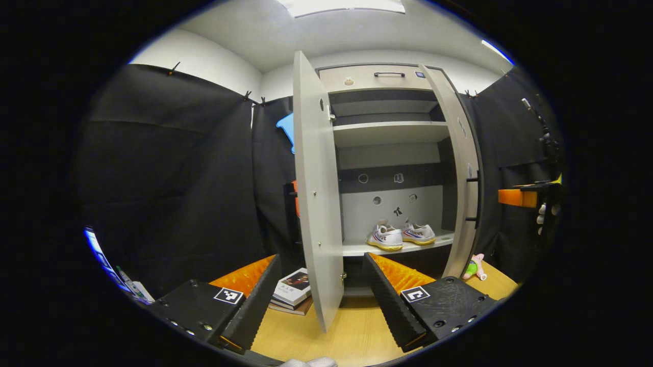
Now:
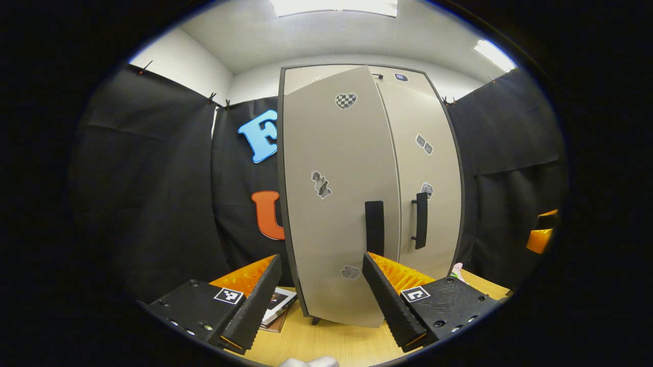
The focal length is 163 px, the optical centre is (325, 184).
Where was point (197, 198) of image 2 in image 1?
[239, 186]
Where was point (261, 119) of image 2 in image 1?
hidden
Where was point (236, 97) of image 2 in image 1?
[269, 94]
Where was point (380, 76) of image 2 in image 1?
[402, 75]
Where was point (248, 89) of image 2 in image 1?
[279, 87]
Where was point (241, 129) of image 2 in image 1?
[278, 123]
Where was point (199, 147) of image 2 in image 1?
[240, 140]
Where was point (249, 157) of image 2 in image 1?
[288, 149]
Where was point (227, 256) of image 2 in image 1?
[264, 242]
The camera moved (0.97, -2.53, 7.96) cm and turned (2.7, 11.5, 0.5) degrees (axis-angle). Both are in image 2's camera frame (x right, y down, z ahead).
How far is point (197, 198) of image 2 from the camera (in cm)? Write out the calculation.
In image 1: (239, 186)
Lens distortion: too large to triangulate
Estimated depth ≈ 64.5 cm
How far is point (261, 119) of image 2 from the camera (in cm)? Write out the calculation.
In image 1: hidden, so can't triangulate
Estimated depth ≈ 85.9 cm
